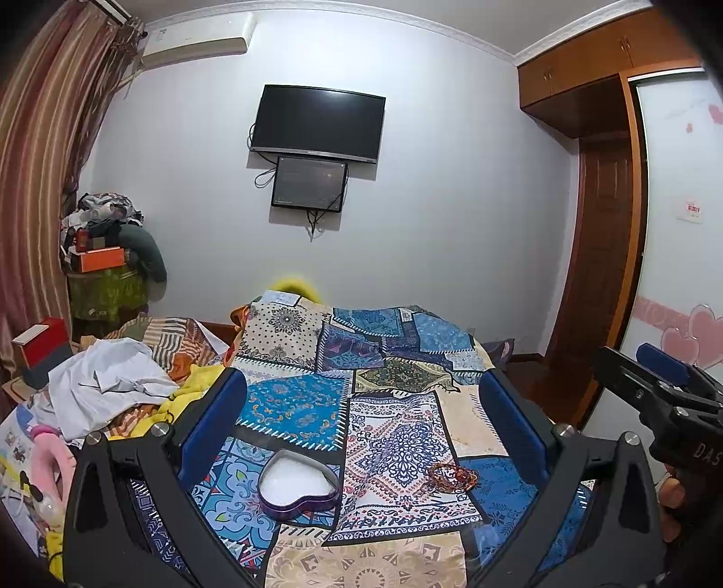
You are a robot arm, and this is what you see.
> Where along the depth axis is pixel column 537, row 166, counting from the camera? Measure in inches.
65.5 in
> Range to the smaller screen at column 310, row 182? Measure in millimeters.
1418 mm
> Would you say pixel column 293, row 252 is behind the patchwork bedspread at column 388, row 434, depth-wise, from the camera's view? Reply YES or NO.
YES
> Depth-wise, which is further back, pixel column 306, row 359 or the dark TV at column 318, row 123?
The dark TV at column 318, row 123
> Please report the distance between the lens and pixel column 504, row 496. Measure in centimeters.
22.4 cm
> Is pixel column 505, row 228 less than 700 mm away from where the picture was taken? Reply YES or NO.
NO
